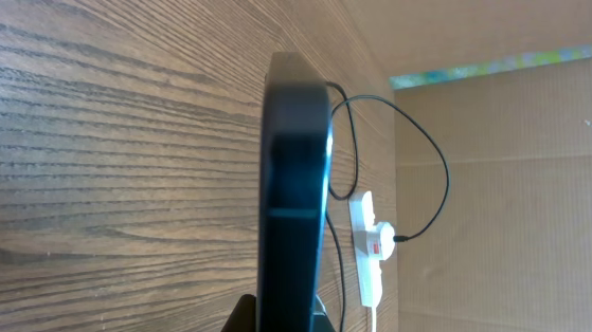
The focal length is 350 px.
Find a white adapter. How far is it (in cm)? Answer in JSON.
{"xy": [374, 236], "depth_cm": 55.9}
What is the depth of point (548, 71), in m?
0.788
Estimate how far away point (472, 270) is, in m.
0.851
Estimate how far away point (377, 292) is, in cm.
63.1
